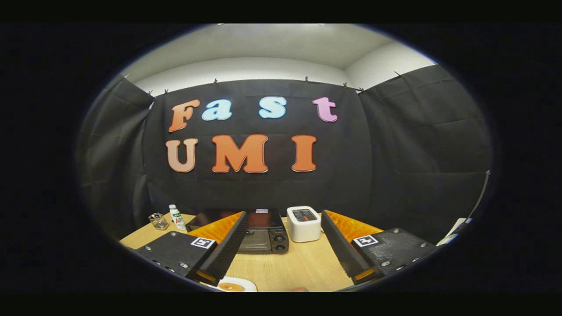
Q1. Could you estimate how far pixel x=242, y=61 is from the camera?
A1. around 1.254 meters

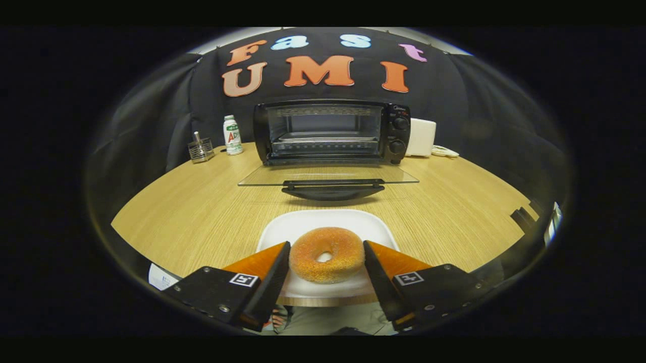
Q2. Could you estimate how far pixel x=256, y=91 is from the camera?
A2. around 0.687 meters

